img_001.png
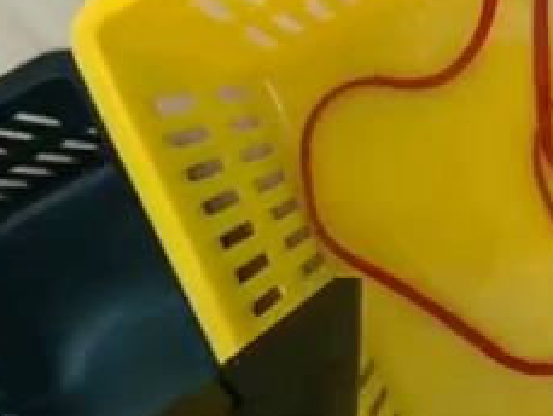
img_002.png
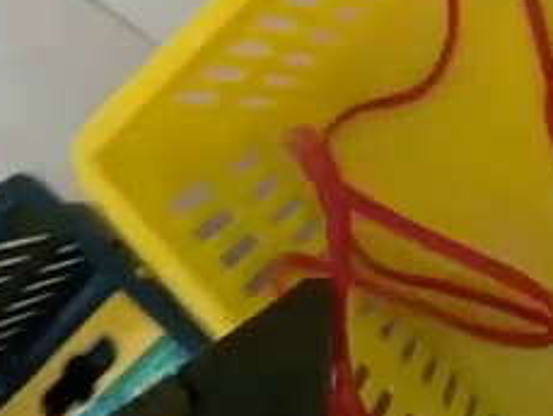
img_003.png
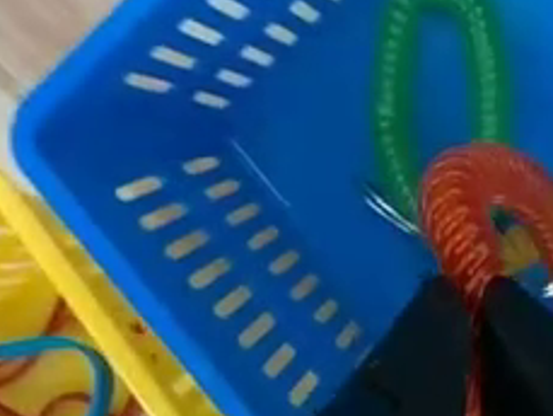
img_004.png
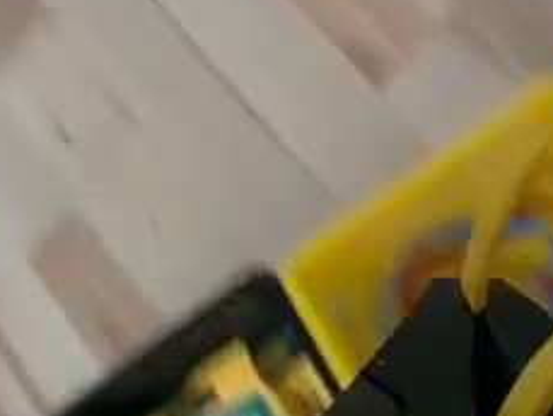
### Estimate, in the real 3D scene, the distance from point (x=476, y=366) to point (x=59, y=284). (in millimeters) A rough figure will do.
320

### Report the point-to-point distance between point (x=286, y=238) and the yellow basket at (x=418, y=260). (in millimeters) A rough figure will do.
60

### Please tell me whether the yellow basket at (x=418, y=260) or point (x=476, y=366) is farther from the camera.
yellow basket at (x=418, y=260)

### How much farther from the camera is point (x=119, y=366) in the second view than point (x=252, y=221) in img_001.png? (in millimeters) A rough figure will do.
38

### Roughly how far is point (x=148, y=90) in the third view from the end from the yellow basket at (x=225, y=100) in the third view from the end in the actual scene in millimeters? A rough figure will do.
26

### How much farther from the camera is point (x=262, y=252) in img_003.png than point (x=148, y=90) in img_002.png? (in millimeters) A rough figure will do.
30

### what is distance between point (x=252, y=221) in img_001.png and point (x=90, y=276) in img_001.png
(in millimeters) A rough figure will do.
66

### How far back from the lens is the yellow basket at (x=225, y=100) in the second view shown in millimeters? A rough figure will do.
160

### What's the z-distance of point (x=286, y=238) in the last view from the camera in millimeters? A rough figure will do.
325

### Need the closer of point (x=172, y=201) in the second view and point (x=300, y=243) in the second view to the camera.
point (x=172, y=201) in the second view

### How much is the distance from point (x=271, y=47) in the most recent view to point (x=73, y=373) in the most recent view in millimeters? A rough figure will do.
174

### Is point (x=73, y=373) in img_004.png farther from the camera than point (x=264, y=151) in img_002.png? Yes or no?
yes

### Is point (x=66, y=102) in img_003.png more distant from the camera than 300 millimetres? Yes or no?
no

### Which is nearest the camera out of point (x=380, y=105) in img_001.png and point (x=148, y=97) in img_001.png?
point (x=148, y=97) in img_001.png

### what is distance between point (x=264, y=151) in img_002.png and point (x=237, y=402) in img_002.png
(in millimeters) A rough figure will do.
117

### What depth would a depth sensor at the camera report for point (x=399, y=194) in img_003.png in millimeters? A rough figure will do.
170

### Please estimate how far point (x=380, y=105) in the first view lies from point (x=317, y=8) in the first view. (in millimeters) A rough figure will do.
28

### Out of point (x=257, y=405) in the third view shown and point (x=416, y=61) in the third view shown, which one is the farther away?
point (x=416, y=61) in the third view shown

